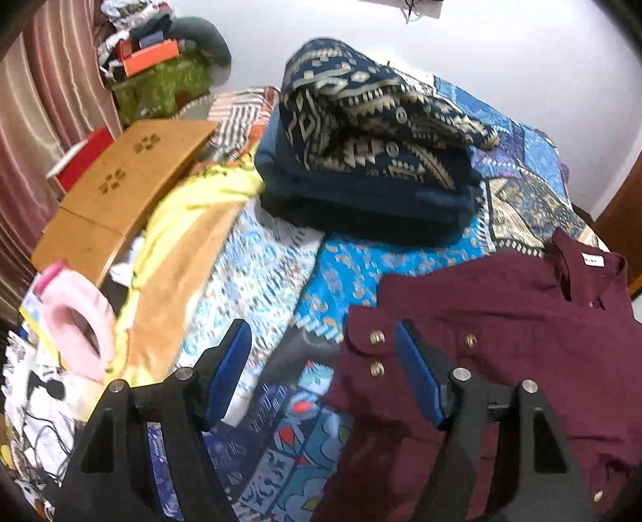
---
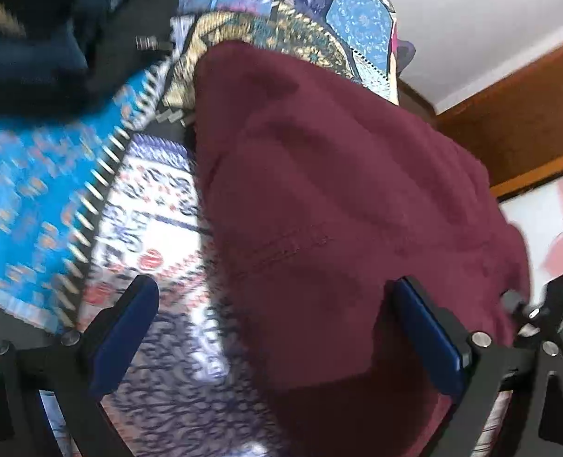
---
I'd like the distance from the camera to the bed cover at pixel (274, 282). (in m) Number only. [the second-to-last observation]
0.268
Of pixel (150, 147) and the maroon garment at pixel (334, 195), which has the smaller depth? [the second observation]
maroon garment at pixel (334, 195)
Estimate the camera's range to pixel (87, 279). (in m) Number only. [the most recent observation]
0.132
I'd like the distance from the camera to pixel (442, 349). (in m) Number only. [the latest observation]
0.074
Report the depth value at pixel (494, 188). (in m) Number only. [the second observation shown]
1.005
